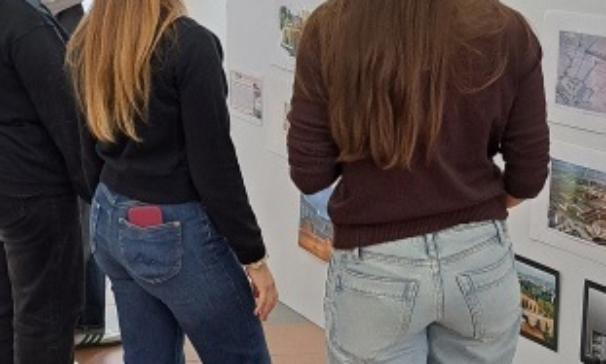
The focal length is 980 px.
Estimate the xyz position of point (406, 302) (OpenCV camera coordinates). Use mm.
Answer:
(167, 195, 1587)

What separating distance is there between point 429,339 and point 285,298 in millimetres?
1915

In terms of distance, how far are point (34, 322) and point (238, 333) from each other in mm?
764

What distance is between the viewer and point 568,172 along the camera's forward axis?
7.66 feet

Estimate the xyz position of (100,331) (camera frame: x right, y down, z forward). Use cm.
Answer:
(-68, 50, 334)

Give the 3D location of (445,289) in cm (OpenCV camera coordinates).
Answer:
(23, 17, 158)

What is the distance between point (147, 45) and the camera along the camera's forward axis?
5.85 feet

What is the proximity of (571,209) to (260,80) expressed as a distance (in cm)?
142

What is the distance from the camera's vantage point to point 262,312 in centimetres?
202

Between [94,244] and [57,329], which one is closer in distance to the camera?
[94,244]

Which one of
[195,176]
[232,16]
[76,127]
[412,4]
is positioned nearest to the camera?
[412,4]

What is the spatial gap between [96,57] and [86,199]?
616 mm

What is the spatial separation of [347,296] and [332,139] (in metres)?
0.26

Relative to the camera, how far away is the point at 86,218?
3067 mm

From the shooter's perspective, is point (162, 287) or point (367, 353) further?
point (162, 287)

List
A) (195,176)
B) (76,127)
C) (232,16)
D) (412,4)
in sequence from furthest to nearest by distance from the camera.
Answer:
(232,16) > (76,127) > (195,176) > (412,4)

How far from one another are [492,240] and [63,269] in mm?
1285

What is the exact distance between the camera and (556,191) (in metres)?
2.37

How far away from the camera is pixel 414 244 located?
1.58 m

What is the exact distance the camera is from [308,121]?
1591 millimetres

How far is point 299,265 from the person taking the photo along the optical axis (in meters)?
3.50

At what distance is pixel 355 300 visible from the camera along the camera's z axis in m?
1.62

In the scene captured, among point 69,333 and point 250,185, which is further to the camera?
point 250,185
